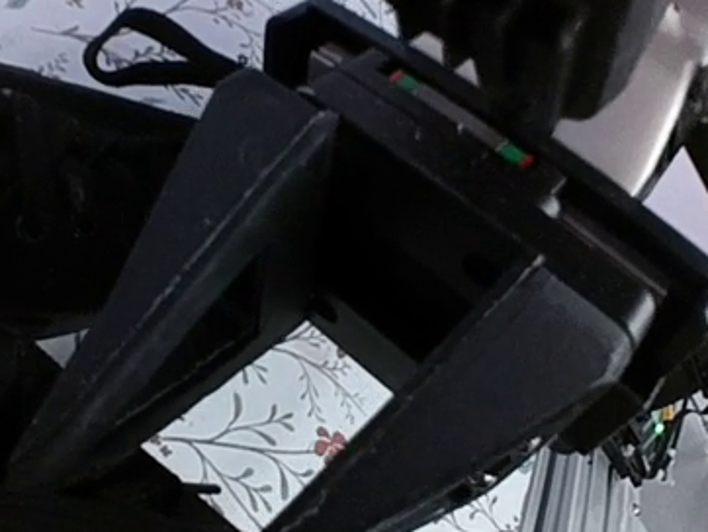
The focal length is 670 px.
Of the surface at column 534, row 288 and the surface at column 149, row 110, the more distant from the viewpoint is the surface at column 149, row 110.
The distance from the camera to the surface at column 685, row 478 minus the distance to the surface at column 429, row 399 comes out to 50 cm.
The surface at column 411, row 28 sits 8 cm from the camera.
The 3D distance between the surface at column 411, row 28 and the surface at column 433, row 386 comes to 5 cm.
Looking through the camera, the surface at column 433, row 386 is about 9 cm away.
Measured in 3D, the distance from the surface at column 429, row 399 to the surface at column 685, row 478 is 63 cm.
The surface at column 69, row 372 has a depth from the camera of 9 cm.
